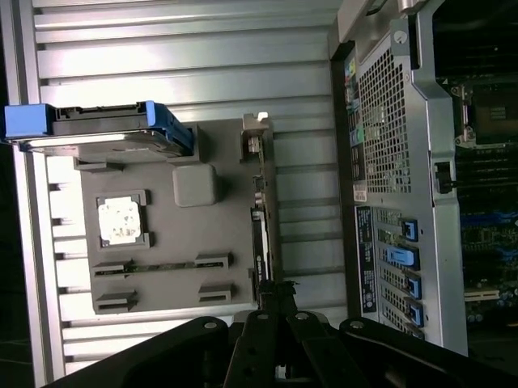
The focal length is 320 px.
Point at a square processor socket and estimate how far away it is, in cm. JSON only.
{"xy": [121, 210], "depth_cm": 34.1}
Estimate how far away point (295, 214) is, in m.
0.36
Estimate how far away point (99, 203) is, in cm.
34.2
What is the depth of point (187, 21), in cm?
36.0
